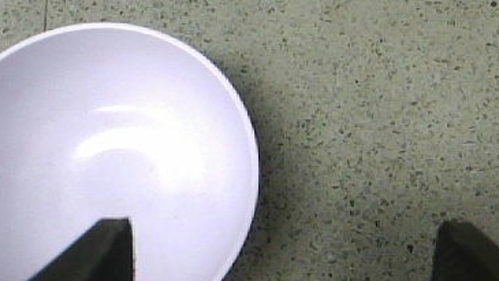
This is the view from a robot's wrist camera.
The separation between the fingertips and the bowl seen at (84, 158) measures 21.5 cm.
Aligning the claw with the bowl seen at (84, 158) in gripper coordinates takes 9.2 cm to the left and 6.7 cm down.
